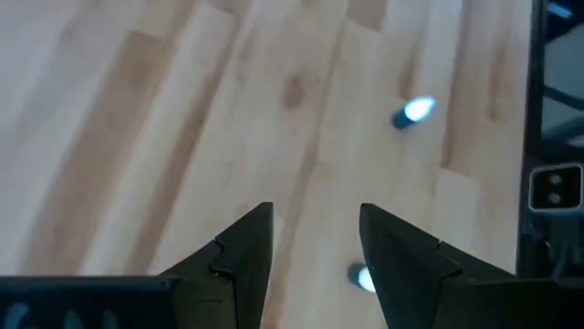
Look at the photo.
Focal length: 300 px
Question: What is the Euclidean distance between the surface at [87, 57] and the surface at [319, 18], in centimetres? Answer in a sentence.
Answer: Measured in 3D, the distance from the surface at [87, 57] to the surface at [319, 18] is 21.1 centimetres.

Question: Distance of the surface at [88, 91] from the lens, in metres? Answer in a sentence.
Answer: From the lens, the surface at [88, 91] is about 0.233 metres away.

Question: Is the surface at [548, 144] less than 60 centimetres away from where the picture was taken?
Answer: Yes.

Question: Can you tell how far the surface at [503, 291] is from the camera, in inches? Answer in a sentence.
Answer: From the viewpoint of this photo, the surface at [503, 291] is 1.8 inches away.

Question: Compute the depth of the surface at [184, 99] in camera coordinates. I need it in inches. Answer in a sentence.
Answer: In camera coordinates, the surface at [184, 99] has a depth of 9.8 inches.

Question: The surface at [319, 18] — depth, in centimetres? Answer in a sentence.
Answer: The surface at [319, 18] appears at a camera distance of 29.6 centimetres.

